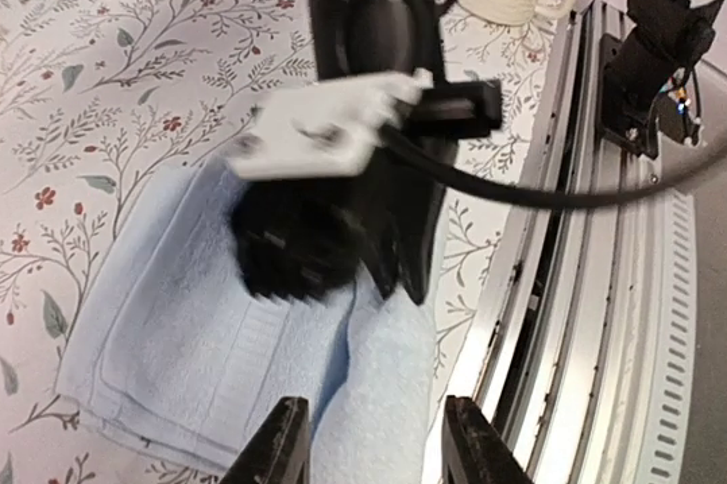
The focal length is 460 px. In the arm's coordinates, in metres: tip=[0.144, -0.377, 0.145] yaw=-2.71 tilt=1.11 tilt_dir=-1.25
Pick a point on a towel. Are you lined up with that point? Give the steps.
Towel: pixel (177, 364)
Where the gripper would land if lowered straight down: (318, 453)
Offset right in the picture ≈ -0.076 m
Offset up in the picture ≈ 0.039 m
Picture right, in the arm's axes = (cos(yaw), sin(yaw)) = (cos(-2.71), sin(-2.71)) = (-0.908, -0.418)
Picture up, in the arm's axes = (-sin(yaw), cos(yaw)) = (0.418, -0.908)
Move = offset right × picture right + offset up × picture up = -0.076 × (-0.908, -0.418) + 0.039 × (0.418, -0.908) = (0.085, -0.004) m
Target = tip + move = (0.144, -0.377) + (0.085, -0.004) = (0.229, -0.381) m
Length of the move = √(0.085² + (-0.004)²) = 0.085 m
Lined up (within 0.02 m)? 0.085 ≥ 0.02, so no
